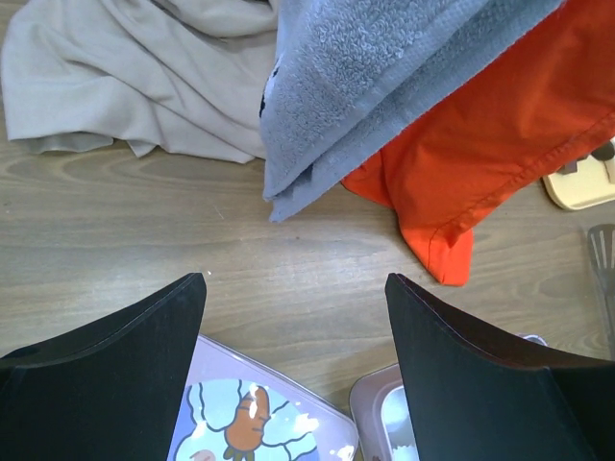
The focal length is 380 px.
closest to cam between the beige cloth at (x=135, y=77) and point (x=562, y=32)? I'd say point (x=562, y=32).
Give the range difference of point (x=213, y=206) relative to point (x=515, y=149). 6.9 cm more distance.
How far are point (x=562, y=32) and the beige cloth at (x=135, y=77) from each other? Estimated: 29.1 cm.
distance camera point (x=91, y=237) Around 29.2 cm.
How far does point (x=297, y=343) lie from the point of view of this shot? About 32.9 cm.
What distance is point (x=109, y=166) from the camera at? The camera is 30.6 cm from point (x=109, y=166).
